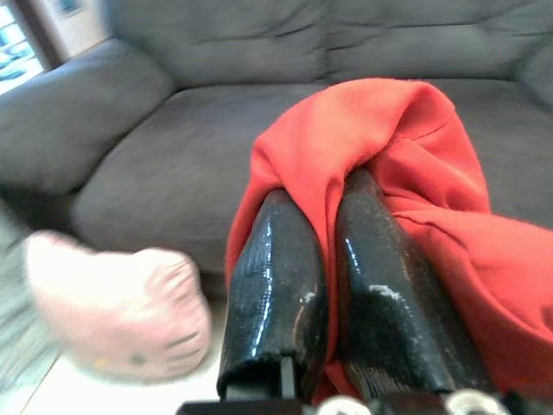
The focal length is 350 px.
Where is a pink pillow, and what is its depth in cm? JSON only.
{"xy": [130, 316], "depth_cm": 70.3}
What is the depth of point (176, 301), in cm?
70.5
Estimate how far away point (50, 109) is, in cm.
77.7
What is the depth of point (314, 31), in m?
0.908
